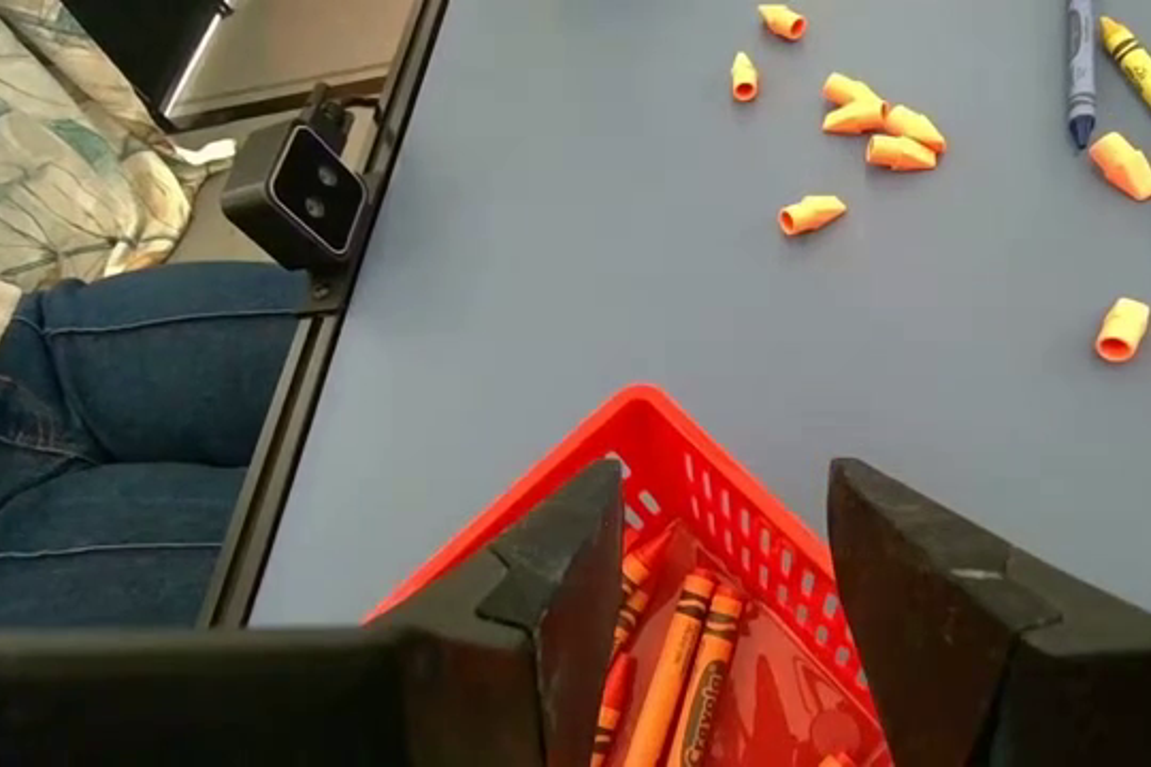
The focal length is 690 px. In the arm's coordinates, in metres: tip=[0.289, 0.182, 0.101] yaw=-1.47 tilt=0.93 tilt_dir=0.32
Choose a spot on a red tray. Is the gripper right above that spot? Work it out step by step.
Red tray: at (800, 716)
Going straight down, the gripper lands at: (793, 607)
Offset right in the image ≈ -0.004 m
Offset up in the image ≈ -0.023 m
Image right, in the arm's axes = (cos(yaw), sin(yaw)) = (cos(-1.47), sin(-1.47)) = (0.101, -0.995)
Image up, in the arm's axes = (-sin(yaw), cos(yaw)) = (0.995, 0.101)
Move = offset right × image right + offset up × image up = -0.004 × (0.101, -0.995) + (-0.023) × (0.995, 0.101) = (-0.023, 0.002) m
Target = tip + move = (0.289, 0.182) + (-0.023, 0.002) = (0.266, 0.184) m
Distance to move = √((-0.023)² + 0.002²) = 0.023 m
Lined up (within 0.02 m)? 0.023 ≥ 0.02, so no
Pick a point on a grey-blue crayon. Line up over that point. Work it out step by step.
Grey-blue crayon: at (1075, 43)
Going straight down, the gripper lands at: (793, 607)
Offset right in the image ≈ 0.127 m
Offset up in the image ≈ 0.210 m
Image right, in the arm's axes = (cos(yaw), sin(yaw)) = (cos(-1.47), sin(-1.47)) = (0.101, -0.995)
Image up, in the arm's axes = (-sin(yaw), cos(yaw)) = (0.995, 0.101)
Move = offset right × image right + offset up × image up = 0.127 × (0.101, -0.995) + 0.210 × (0.995, 0.101) = (0.222, -0.105) m
Target = tip + move = (0.289, 0.182) + (0.222, -0.105) = (0.511, 0.077) m
Distance to move = √(0.222² + (-0.105)²) = 0.246 m
Lined up already (within 0.02 m)? 0.246 ≥ 0.02, so no
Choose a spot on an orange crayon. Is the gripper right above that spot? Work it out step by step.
Orange crayon: at (691, 608)
Going straight down, the gripper lands at: (793, 607)
Offset right in the image ≈ -0.030 m
Offset up in the image ≈ 0.005 m
Image right, in the arm's axes = (cos(yaw), sin(yaw)) = (cos(-1.47), sin(-1.47)) = (0.101, -0.995)
Image up, in the arm's axes = (-sin(yaw), cos(yaw)) = (0.995, 0.101)
Move = offset right × image right + offset up × image up = -0.030 × (0.101, -0.995) + 0.005 × (0.995, 0.101) = (0.002, 0.030) m
Target = tip + move = (0.289, 0.182) + (0.002, 0.030) = (0.291, 0.212) m
Distance to move = √(0.002² + 0.030²) = 0.030 m
Lined up (within 0.02 m)? 0.030 ≥ 0.02, so no
